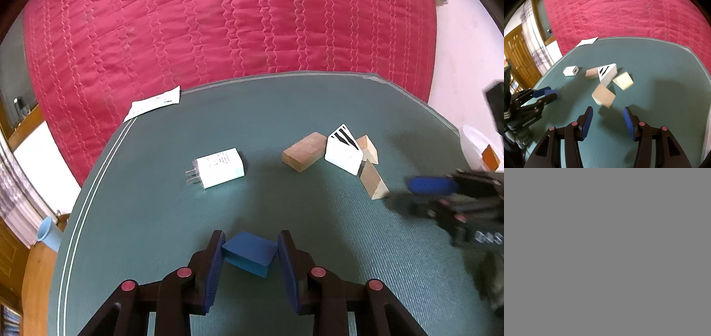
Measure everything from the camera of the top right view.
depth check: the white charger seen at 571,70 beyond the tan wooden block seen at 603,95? yes
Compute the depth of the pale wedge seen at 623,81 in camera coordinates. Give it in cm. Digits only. 16.0
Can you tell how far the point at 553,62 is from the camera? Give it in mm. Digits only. 1605
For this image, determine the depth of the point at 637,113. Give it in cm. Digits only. 12.2
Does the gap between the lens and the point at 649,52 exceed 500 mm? no
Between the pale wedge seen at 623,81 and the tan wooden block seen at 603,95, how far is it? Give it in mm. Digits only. 51
